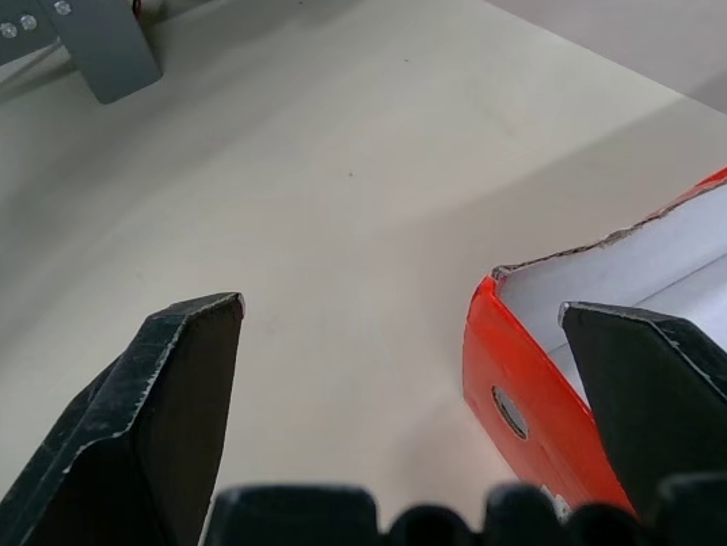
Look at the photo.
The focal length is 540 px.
range to the point at x=147, y=59 (inches) ... 11.7
depth to the point at x=517, y=69 (inches) ... 11.3
the point at x=153, y=423-the point at x=221, y=170 closer to camera ... point at x=153, y=423
true distance the point at x=682, y=279 to the point at x=517, y=69 (inches) ... 5.9
the point at x=682, y=279 observed depth (inches) ... 7.6
